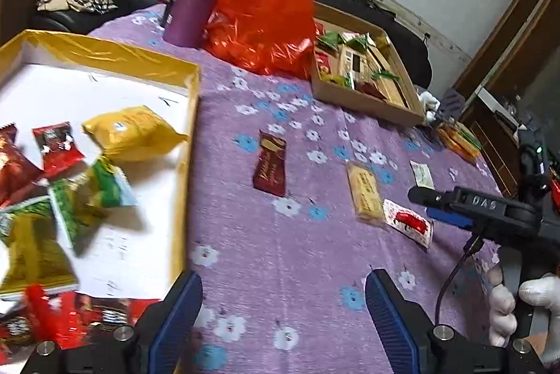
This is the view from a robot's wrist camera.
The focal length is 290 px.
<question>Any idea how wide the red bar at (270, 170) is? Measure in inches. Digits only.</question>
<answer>1.2</answer>
